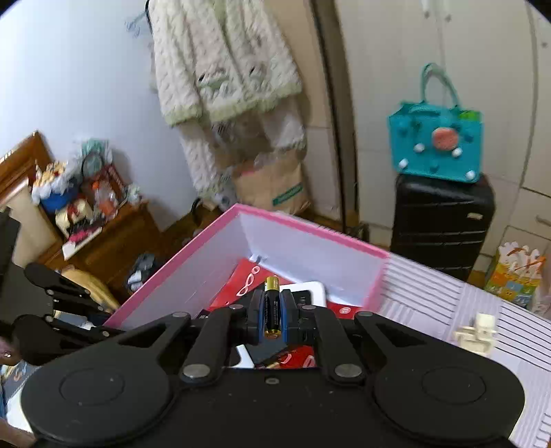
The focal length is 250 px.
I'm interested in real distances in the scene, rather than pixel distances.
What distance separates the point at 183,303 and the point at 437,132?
731 mm

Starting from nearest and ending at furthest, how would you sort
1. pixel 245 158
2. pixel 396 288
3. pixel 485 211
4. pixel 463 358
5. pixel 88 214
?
1. pixel 463 358
2. pixel 396 288
3. pixel 485 211
4. pixel 88 214
5. pixel 245 158

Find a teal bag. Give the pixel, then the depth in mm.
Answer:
(437,145), 583 mm

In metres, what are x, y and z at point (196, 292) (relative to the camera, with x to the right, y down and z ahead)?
(-0.098, 0.070, 0.321)

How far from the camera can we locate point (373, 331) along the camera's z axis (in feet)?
0.250

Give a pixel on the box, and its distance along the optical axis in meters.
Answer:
(304, 247), 0.294 meters

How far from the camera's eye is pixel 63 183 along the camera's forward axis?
827 millimetres

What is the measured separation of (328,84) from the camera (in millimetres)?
648

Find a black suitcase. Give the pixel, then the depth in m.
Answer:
(443,221), 0.692 m

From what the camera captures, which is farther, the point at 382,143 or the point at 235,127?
the point at 235,127

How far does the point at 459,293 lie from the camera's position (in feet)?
0.907

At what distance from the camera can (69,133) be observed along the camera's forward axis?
90.7 centimetres

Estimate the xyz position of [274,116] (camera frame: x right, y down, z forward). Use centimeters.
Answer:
(1.4, -56.9, 109.4)

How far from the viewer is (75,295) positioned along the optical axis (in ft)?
0.711

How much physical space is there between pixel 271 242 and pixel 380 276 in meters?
0.159

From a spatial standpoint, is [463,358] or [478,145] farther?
[478,145]

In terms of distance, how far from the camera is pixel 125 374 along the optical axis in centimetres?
4.9

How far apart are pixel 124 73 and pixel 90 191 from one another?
65.3 centimetres

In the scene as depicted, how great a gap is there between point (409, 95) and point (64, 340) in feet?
3.379

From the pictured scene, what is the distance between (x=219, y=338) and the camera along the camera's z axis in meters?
0.073
